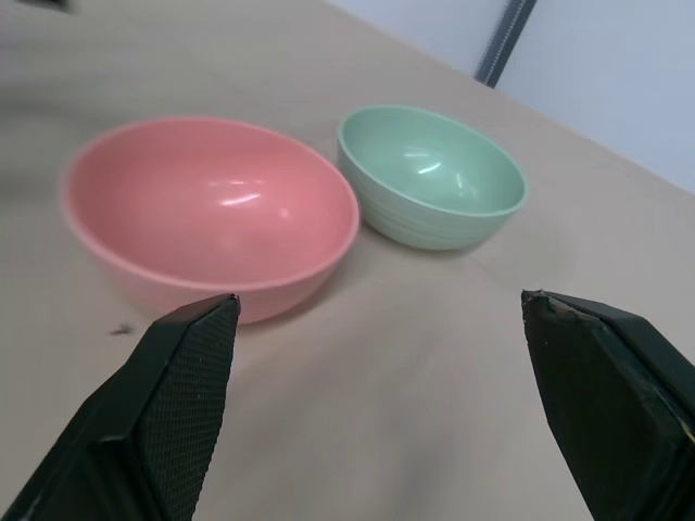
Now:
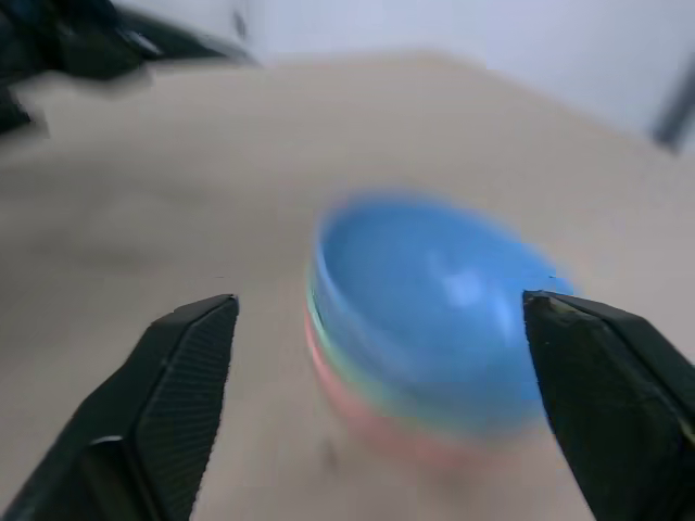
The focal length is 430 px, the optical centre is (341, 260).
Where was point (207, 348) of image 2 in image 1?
on the gripper
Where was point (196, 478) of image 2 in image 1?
on the gripper
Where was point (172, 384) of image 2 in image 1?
on the gripper
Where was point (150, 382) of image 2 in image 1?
on the gripper
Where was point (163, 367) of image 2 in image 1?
on the gripper
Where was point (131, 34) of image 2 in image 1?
out of view
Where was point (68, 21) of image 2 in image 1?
out of view
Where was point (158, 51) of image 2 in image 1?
out of view
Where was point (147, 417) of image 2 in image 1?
on the gripper
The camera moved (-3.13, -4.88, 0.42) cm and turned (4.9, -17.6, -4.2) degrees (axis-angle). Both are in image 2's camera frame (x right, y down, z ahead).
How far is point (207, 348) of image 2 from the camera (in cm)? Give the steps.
Match in image 1: it moves with the camera, so can't triangulate
Depth ≈ 8.2 cm
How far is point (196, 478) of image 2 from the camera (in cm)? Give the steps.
Match in image 1: it moves with the camera, so can't triangulate
Depth ≈ 7.3 cm
